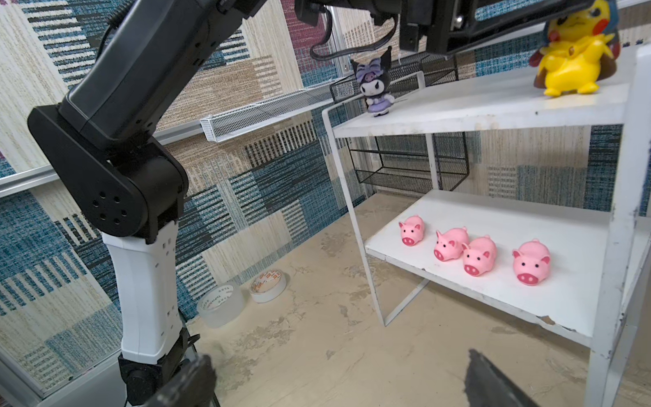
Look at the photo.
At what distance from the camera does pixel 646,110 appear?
13.4cm

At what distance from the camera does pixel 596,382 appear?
21.1cm

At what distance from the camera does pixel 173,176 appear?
33.4cm

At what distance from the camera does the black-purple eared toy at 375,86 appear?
32.3cm

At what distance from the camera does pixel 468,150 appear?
72.1cm

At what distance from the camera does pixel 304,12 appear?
24.8cm

